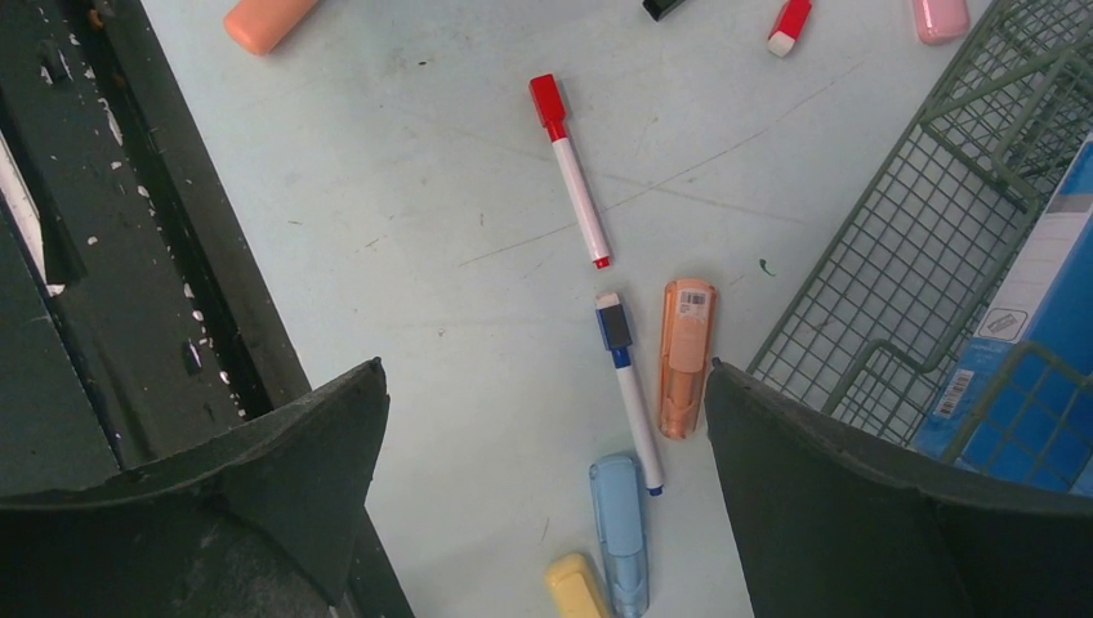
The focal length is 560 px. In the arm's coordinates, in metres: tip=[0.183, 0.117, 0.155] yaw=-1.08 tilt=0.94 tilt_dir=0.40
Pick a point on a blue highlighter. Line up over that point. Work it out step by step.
Blue highlighter: pixel (612, 473)
Going straight down, the gripper lands at: (512, 353)
Gap right in the image ≈ 0.052 m
Gap up in the image ≈ -0.062 m
Image right, in the arm's axes = (cos(yaw), sin(yaw)) = (cos(-1.08), sin(-1.08)) = (0.471, -0.882)
Image up, in the arm's axes = (-sin(yaw), cos(yaw)) = (0.882, 0.471)
Move = gap right · image right + gap up · image up = 0.052 · (0.471, -0.882) + (-0.062) · (0.882, 0.471) = (-0.030, -0.075) m
Target = tip + move = (0.183, 0.117) + (-0.030, -0.075) = (0.153, 0.042) m
Length of the move = √((-0.030)² + (-0.075)²) = 0.081 m
Lined up to begin with (within 0.02 m)? 0.081 ≥ 0.02, so no
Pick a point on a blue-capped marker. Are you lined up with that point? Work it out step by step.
Blue-capped marker: pixel (609, 305)
Going straight down, the gripper lands at: (512, 353)
Gap right in the image ≈ 0.051 m
Gap up in the image ≈ 0.025 m
Image right, in the arm's axes = (cos(yaw), sin(yaw)) = (cos(-1.08), sin(-1.08)) = (0.471, -0.882)
Image up, in the arm's axes = (-sin(yaw), cos(yaw)) = (0.882, 0.471)
Move = gap right · image right + gap up · image up = 0.051 · (0.471, -0.882) + 0.025 · (0.882, 0.471) = (0.046, -0.033) m
Target = tip + move = (0.183, 0.117) + (0.046, -0.033) = (0.229, 0.084) m
Length of the move = √(0.046² + (-0.033)²) = 0.057 m
Lined up (within 0.02 m)? 0.057 ≥ 0.02, so no
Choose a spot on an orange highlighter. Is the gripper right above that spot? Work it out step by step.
Orange highlighter: pixel (688, 292)
Going straight down, the gripper lands at: (512, 353)
Gap right in the image ≈ 0.093 m
Gap up in the image ≈ 0.032 m
Image right, in the arm's axes = (cos(yaw), sin(yaw)) = (cos(-1.08), sin(-1.08)) = (0.471, -0.882)
Image up, in the arm's axes = (-sin(yaw), cos(yaw)) = (0.882, 0.471)
Move = gap right · image right + gap up · image up = 0.093 · (0.471, -0.882) + 0.032 · (0.882, 0.471) = (0.072, -0.067) m
Target = tip + move = (0.183, 0.117) + (0.072, -0.067) = (0.255, 0.050) m
Length of the move = √(0.072² + (-0.067)²) = 0.098 m
Lined up (within 0.02 m)? 0.098 ≥ 0.02, so no
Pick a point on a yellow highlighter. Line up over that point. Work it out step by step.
Yellow highlighter: pixel (571, 578)
Going straight down, the gripper lands at: (512, 353)
Gap right in the image ≈ 0.030 m
Gap up in the image ≈ -0.115 m
Image right, in the arm's axes = (cos(yaw), sin(yaw)) = (cos(-1.08), sin(-1.08)) = (0.471, -0.882)
Image up, in the arm's axes = (-sin(yaw), cos(yaw)) = (0.882, 0.471)
Move = gap right · image right + gap up · image up = 0.030 · (0.471, -0.882) + (-0.115) · (0.882, 0.471) = (-0.087, -0.081) m
Target = tip + move = (0.183, 0.117) + (-0.087, -0.081) = (0.096, 0.036) m
Length of the move = √((-0.087)² + (-0.081)²) = 0.119 m
Lined up to begin with (within 0.02 m)? 0.119 ≥ 0.02, so no
